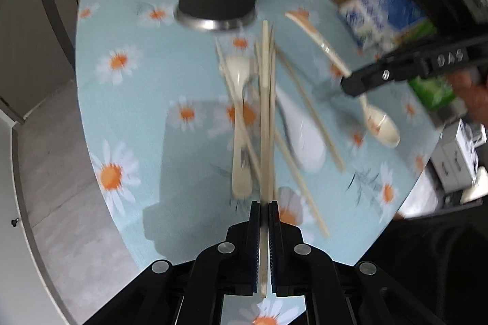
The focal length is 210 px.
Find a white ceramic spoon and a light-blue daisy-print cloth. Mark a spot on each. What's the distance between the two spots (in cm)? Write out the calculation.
White ceramic spoon: pixel (303, 136), depth ≈ 19.1 cm
Light-blue daisy-print cloth: pixel (128, 118), depth ≈ 16.7 cm
Offset in the image plane ≈ 16.5 cm
Depth offset = 19.1 - 16.7 = 2.4 cm
Straight-line distance = √(offset in the image plane² + depth offset²) = √(16.5² + 2.4²) = 16.7 cm
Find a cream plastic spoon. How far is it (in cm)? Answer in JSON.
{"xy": [238, 132], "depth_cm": 19.2}
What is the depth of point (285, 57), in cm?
24.4
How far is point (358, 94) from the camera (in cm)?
17.2
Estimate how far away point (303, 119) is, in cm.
19.4
